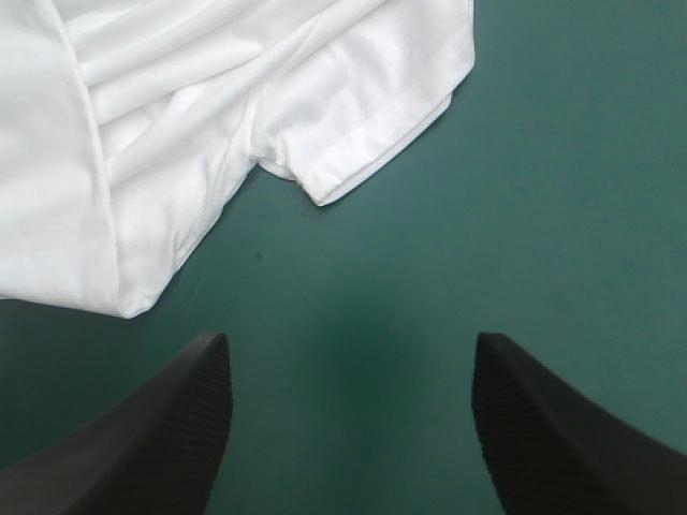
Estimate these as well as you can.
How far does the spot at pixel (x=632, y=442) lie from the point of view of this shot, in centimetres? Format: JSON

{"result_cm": 7.6}

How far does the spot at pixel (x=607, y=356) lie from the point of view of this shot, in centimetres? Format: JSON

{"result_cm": 30.1}

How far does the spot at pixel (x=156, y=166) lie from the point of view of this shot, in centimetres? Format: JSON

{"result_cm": 31.0}

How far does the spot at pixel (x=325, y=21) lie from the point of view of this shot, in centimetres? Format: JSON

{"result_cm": 31.7}

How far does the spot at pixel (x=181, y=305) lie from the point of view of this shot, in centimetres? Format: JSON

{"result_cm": 31.2}

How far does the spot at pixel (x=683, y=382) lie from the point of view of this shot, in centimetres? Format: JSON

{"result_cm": 29.7}

